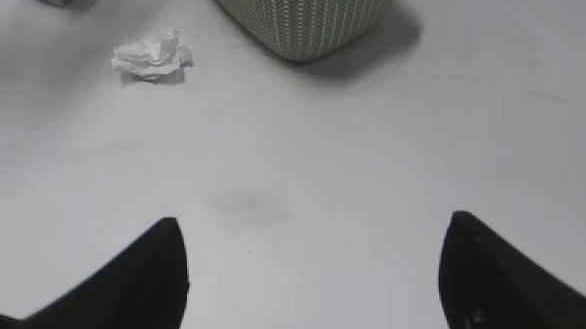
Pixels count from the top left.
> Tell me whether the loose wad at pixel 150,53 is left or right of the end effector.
left
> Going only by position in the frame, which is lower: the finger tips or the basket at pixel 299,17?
the finger tips
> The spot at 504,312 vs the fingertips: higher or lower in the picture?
lower
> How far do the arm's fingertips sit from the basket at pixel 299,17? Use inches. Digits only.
11.6
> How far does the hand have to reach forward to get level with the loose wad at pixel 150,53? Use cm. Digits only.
33.0
